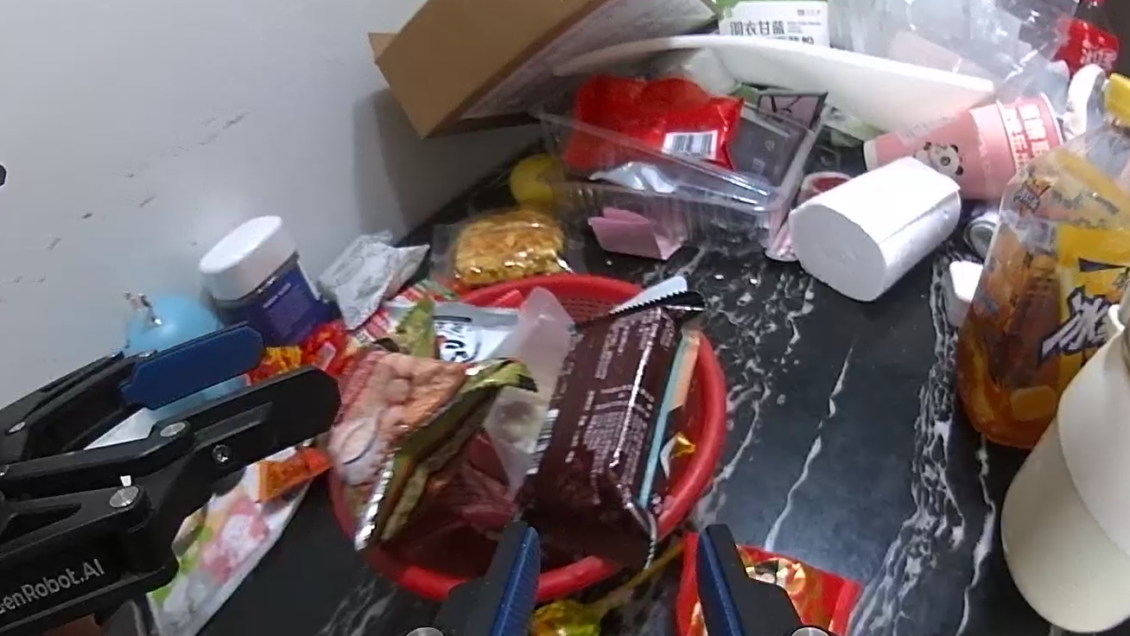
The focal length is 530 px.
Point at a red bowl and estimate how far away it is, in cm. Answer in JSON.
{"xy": [587, 294], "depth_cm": 27.7}
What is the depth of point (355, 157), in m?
0.413
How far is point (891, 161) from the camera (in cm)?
36.6
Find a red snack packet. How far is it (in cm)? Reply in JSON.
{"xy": [822, 599], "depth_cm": 19.1}
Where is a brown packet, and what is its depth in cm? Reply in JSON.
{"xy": [592, 493], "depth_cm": 17.0}
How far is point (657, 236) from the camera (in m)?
0.383
